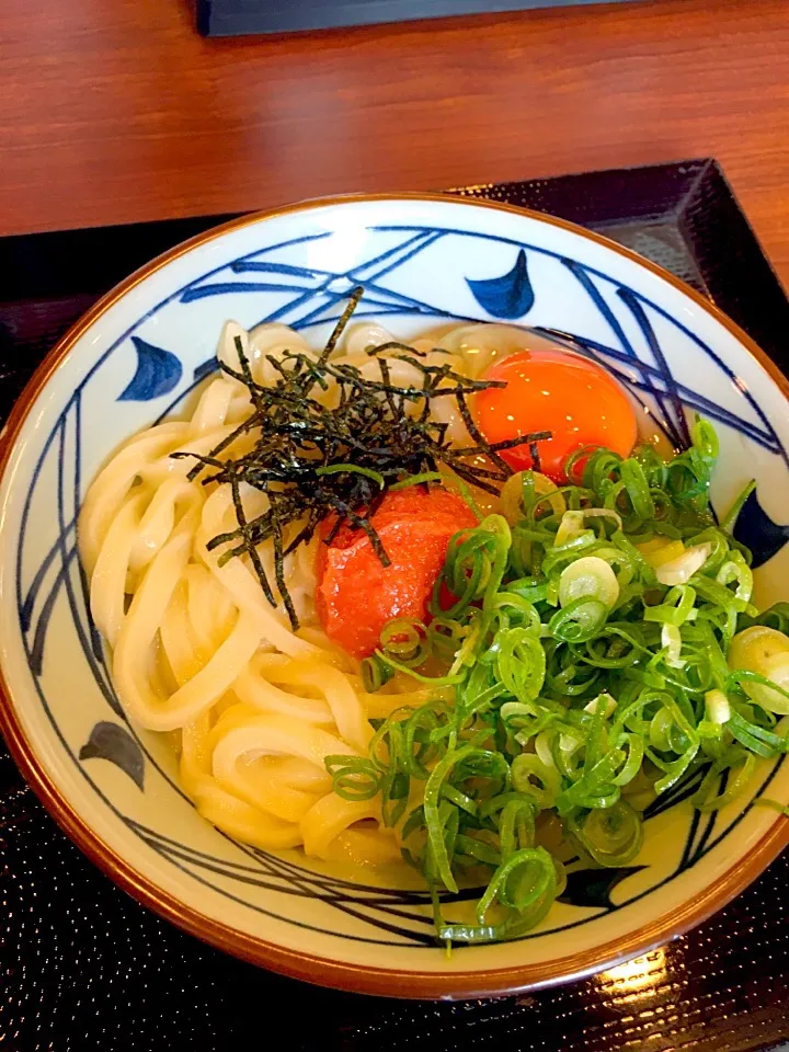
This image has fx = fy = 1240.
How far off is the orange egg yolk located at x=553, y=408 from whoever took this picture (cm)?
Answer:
29.7 cm
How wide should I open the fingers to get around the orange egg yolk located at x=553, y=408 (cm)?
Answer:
3.9 cm
